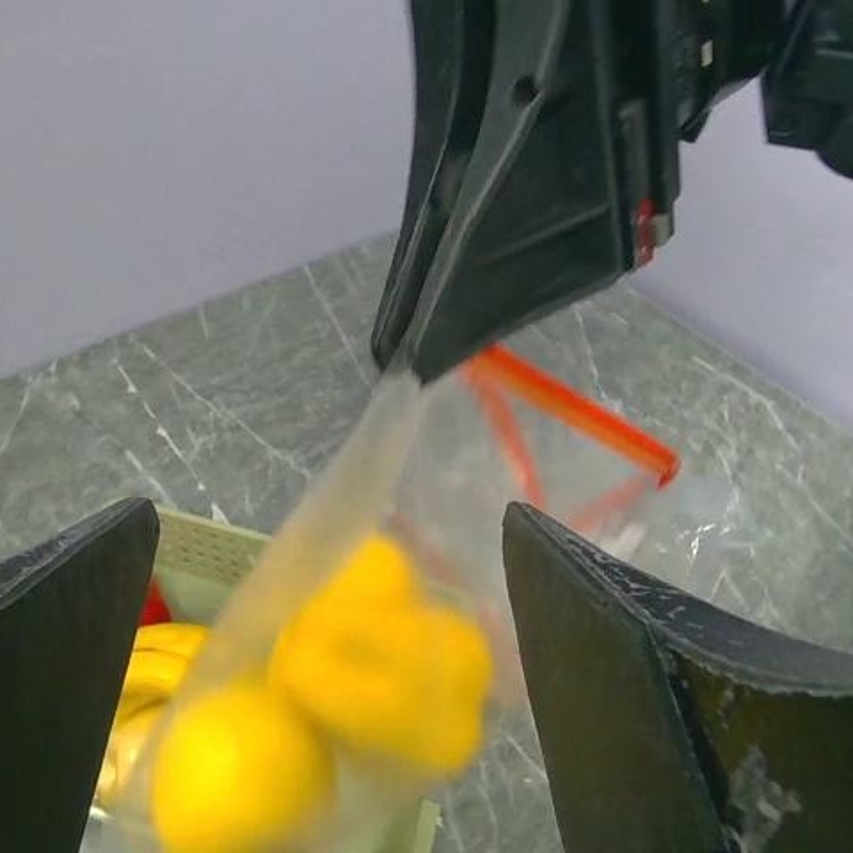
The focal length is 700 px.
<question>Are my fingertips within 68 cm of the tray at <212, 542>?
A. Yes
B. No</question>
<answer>A</answer>
